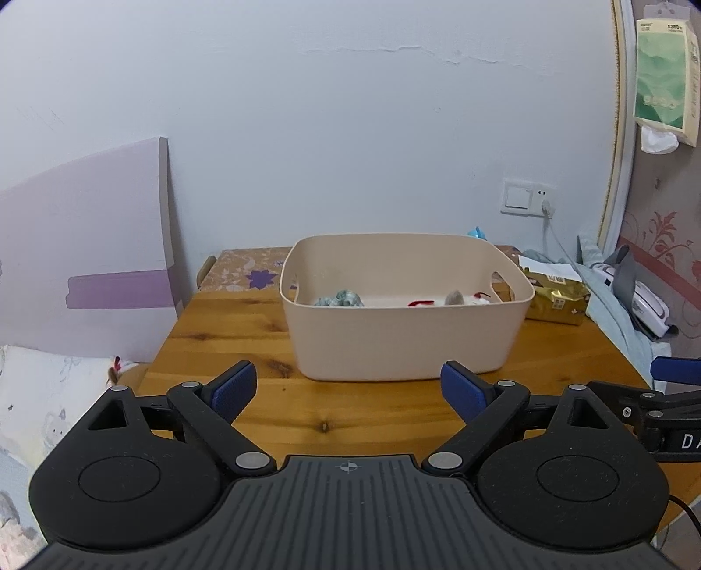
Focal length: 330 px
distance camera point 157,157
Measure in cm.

Around 57.5 centimeters.

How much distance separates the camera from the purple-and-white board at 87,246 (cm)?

Depth: 60.9 centimeters.

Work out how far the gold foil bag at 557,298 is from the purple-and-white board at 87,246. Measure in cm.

Approximately 100.0 centimeters.

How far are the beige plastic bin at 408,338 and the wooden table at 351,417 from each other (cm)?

Just about 10.8 centimeters.

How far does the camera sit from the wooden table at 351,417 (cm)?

That's 34.0 centimeters.

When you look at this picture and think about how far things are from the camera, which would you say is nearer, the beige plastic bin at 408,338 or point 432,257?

It's the beige plastic bin at 408,338.

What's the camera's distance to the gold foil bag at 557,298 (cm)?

Around 45.5 centimeters.

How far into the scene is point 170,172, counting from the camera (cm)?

Depth: 64.3 centimeters.

